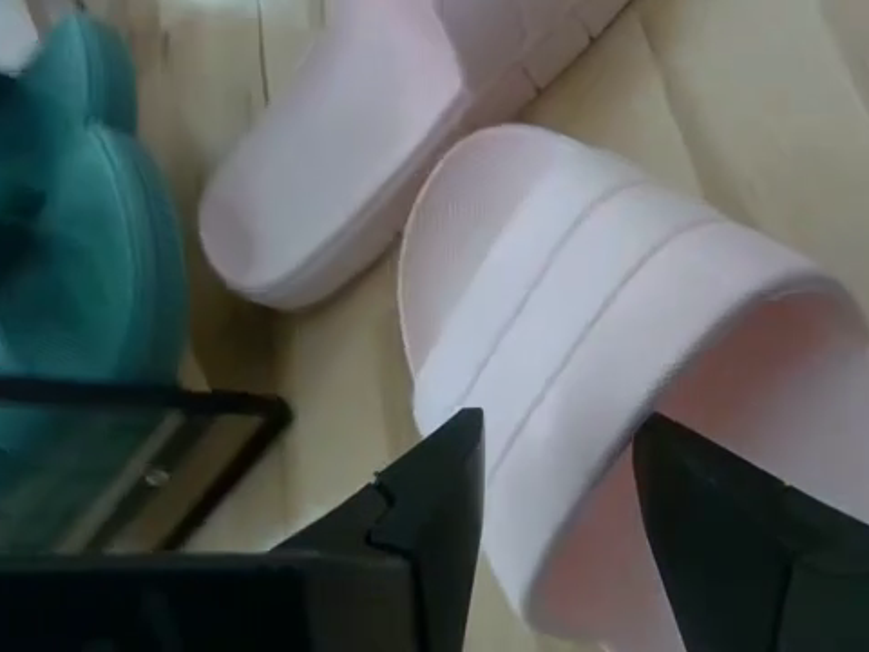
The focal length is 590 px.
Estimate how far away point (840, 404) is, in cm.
13.8
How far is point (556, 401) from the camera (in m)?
0.112
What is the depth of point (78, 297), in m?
0.196
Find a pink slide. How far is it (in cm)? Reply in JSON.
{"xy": [603, 308], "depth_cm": 11.3}
